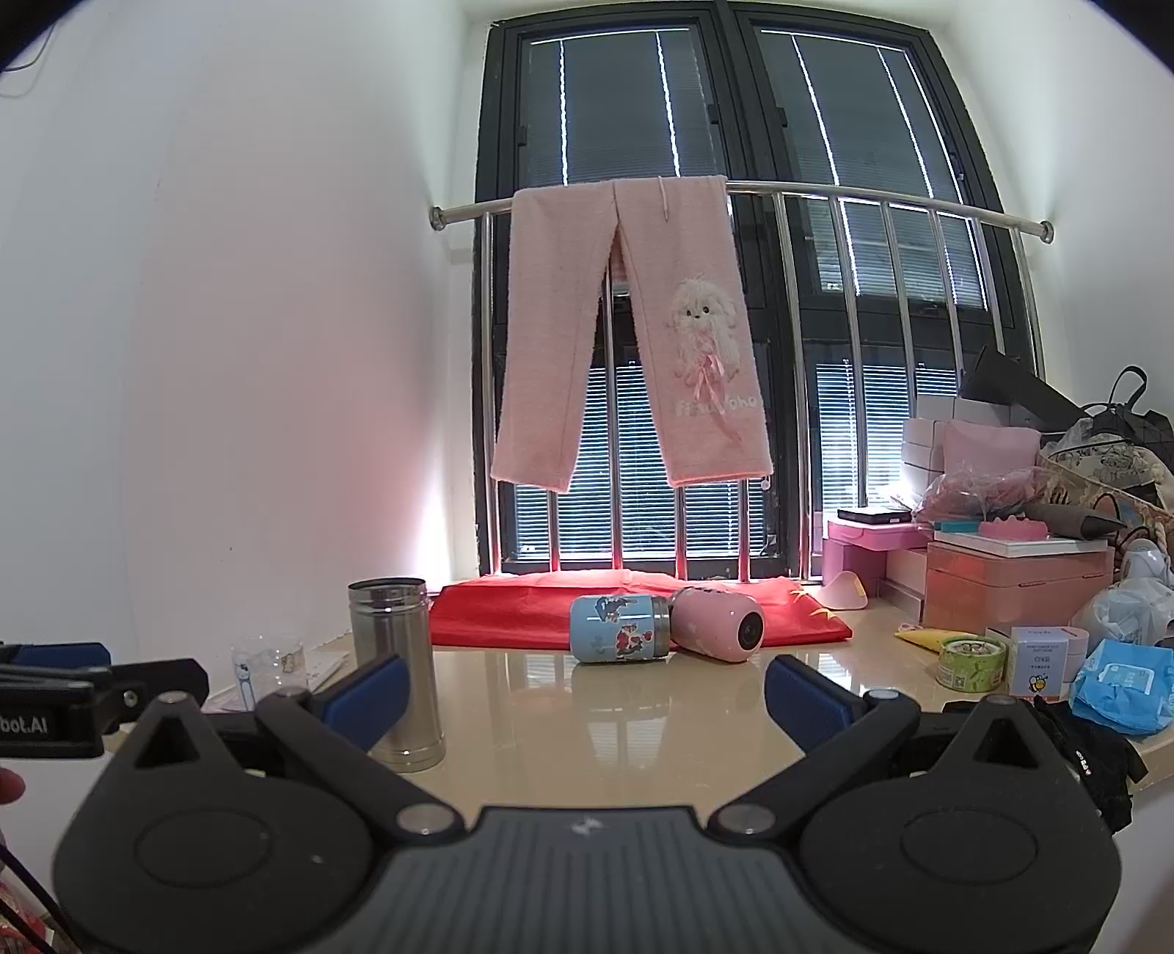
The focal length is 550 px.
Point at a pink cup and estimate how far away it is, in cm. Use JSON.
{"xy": [719, 624], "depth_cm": 63.0}
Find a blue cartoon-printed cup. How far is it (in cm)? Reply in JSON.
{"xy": [625, 627], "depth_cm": 63.9}
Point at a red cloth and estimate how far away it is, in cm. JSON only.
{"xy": [491, 610], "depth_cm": 87.6}
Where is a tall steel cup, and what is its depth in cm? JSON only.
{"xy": [389, 610], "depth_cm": 38.6}
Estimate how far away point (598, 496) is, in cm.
118.8
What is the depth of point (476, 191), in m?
1.219
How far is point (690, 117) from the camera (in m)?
1.148
